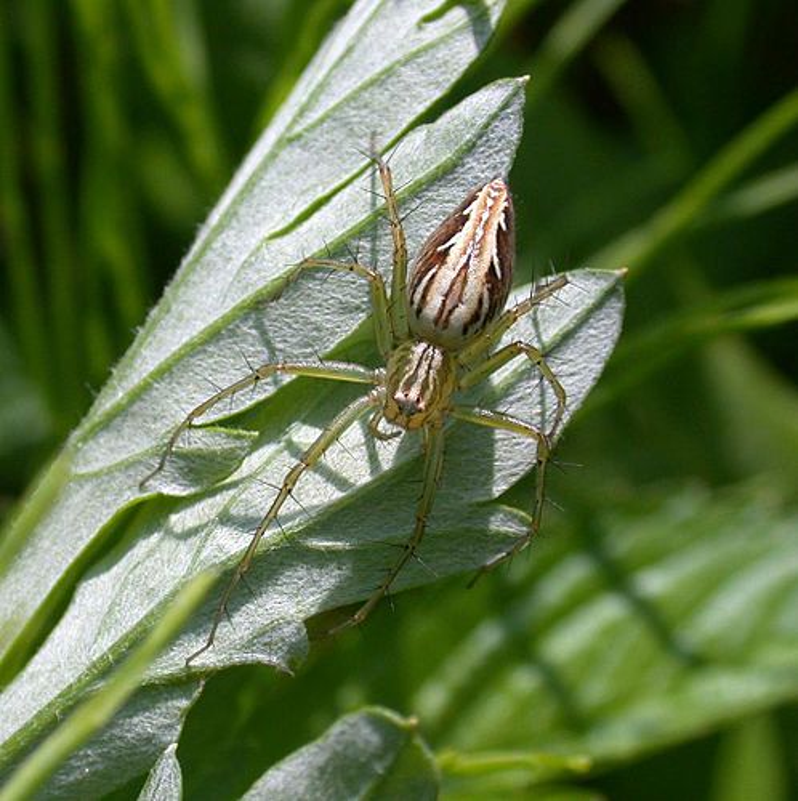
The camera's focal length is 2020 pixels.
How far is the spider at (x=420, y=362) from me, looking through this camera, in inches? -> 3.1 in.
